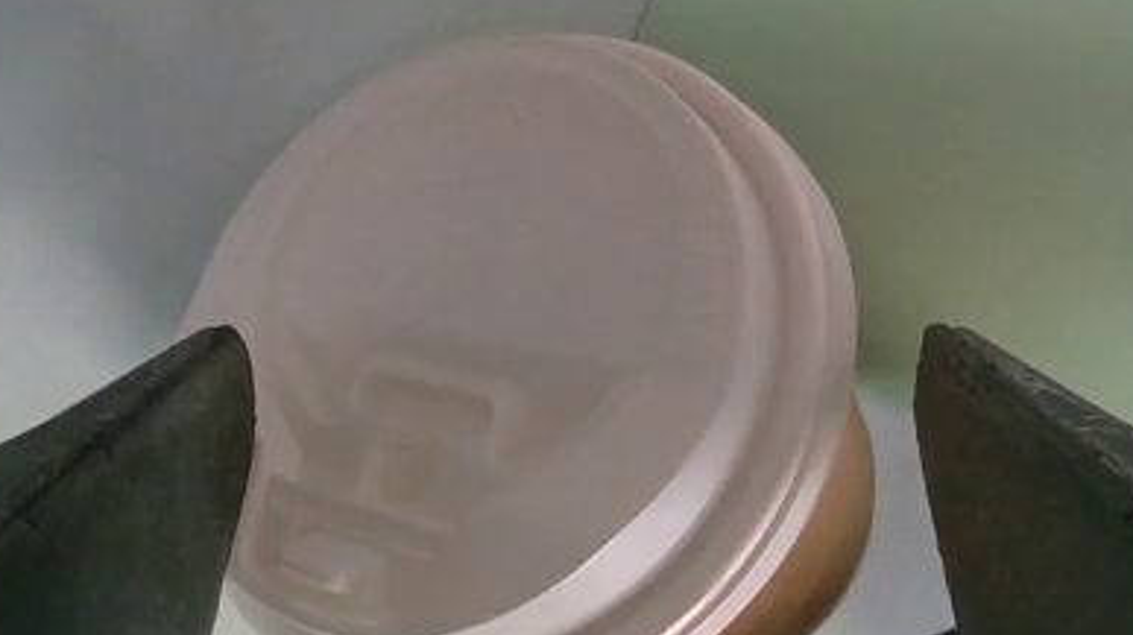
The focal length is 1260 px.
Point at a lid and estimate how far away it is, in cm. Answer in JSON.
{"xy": [522, 291], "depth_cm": 14.2}
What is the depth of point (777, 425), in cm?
13.5
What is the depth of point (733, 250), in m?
0.136
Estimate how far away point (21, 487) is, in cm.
9.4
